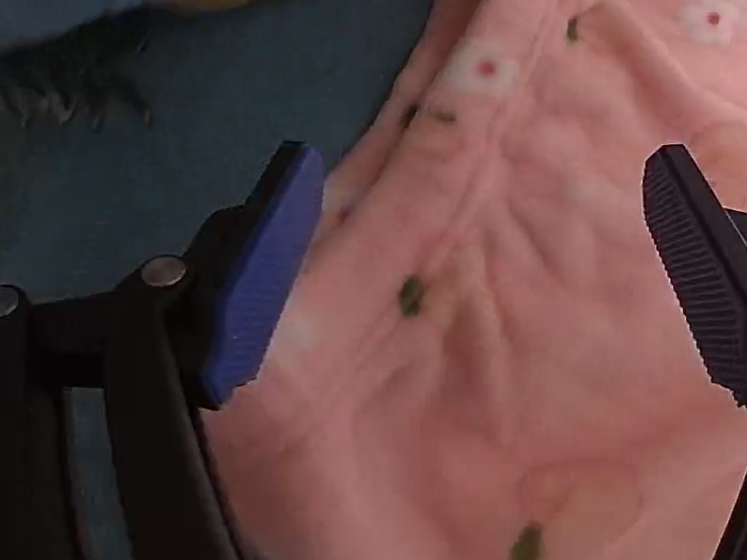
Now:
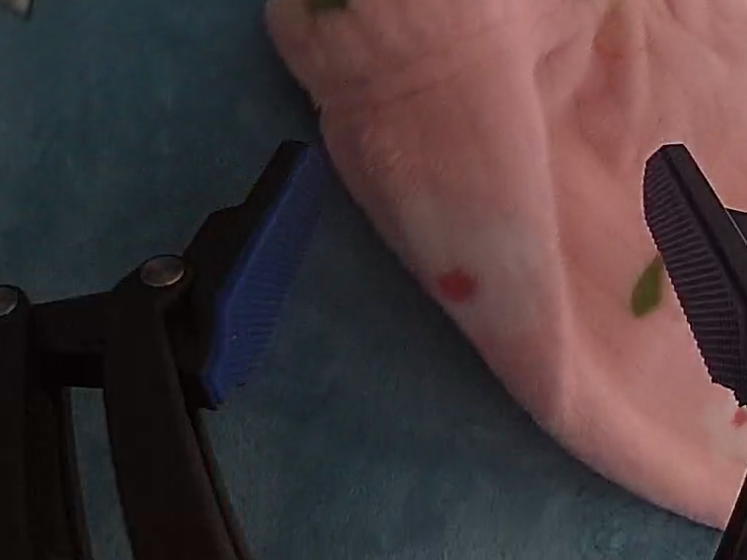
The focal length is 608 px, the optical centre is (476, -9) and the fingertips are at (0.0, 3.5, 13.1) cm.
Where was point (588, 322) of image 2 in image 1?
out of view
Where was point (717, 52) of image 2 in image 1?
[605, 301]
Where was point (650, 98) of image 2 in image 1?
[511, 392]
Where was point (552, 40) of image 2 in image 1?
[380, 379]
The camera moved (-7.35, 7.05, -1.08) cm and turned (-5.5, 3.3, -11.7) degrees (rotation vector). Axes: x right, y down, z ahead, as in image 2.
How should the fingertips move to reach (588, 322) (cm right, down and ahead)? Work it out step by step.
Match in image 1: out of view, so can't triangulate
Estimated depth ≈ 13.7 cm
Right of the camera ≈ 2.9 cm
Down from the camera ≈ 8.5 cm
Offset = (right, down, depth) − fingertips = (2.9, 8.5, 13.7) − (0.0, 3.5, 13.1) = (2.9, 5.0, 0.6) cm
Between the fingers? no
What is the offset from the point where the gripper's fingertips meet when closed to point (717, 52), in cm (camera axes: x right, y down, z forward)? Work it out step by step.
Match in image 1: (605, 301)
Lens distortion: significant, but it mostly cancels in the depth
Corrected for the turn = (605, 301) rotated by (5.5, -3.3, 11.7) degrees = (508, 244)
Disparity in x = 508 − 717 = -209 px
Pixels from centre = 508 − 476 = 32 px
Depth = (focal length × move right − pixels from centre × move ahead) / disparity = (608 × (-7.35) − 32 × (-1.08)) / (-209) = (-4468.8 − (-34.56)) / (-209) = -4434.24 / (-209) = 21.2 cm
Right of the camera ≈ 9.0 cm
Down from the camera ≈ 2.2 cm
Offset = (right, down, depth) − fingertips = (9.0, 2.2, 21.2) − (0.0, 3.5, 13.1) = (9.0, -1.3, 8.1) cm
Between the fingers? no
